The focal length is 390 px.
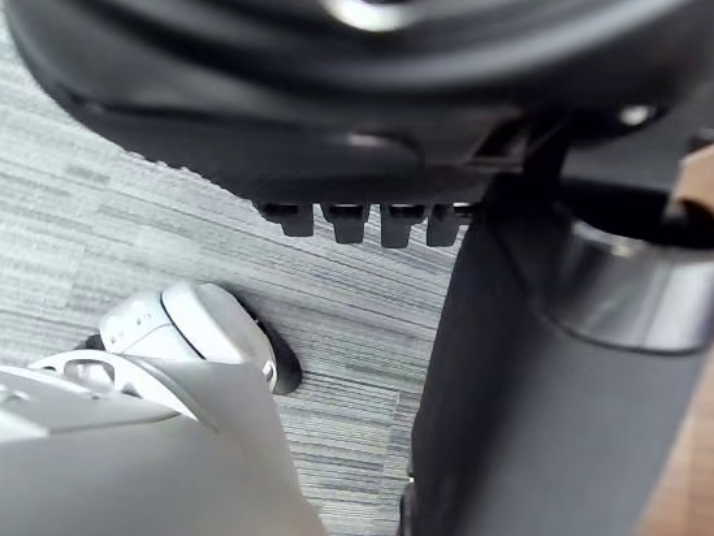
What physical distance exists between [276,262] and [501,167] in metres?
0.552

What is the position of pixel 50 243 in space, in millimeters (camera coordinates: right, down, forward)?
(-376, -28, 502)

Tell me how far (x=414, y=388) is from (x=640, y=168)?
629mm

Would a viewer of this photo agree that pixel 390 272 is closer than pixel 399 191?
No

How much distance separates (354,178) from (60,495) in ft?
0.347

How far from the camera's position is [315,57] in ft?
0.145

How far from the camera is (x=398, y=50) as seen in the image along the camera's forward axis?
0.043 metres

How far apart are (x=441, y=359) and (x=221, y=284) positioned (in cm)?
53.2

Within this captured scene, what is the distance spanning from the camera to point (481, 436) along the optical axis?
5.3cm

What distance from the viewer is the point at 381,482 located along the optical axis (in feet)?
1.939

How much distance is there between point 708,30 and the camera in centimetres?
3.6

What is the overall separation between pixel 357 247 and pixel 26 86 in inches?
18.54

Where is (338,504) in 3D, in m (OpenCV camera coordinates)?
(-0.028, 0.355, 0.564)

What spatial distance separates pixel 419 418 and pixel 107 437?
105 mm

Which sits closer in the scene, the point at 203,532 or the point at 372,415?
the point at 203,532

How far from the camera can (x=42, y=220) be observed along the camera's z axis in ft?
1.652

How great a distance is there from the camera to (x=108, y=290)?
51.3 cm

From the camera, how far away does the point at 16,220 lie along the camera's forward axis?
0.494 m

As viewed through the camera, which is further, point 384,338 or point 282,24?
point 384,338

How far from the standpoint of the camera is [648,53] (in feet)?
0.126

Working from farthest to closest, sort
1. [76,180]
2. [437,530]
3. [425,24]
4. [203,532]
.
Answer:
[76,180] → [203,532] → [437,530] → [425,24]

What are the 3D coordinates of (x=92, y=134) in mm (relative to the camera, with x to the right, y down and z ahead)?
(-340, -171, 535)

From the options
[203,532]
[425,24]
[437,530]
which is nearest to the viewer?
[425,24]
